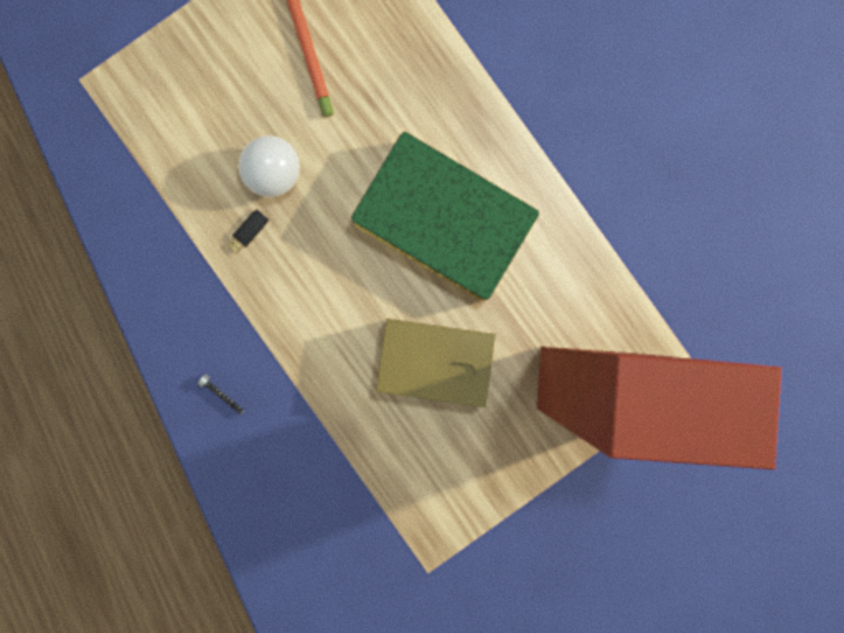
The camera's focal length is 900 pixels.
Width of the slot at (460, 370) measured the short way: 1 cm
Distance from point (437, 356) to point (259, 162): 17 cm
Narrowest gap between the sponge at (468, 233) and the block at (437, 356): 2 cm
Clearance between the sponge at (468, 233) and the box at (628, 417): 5 cm
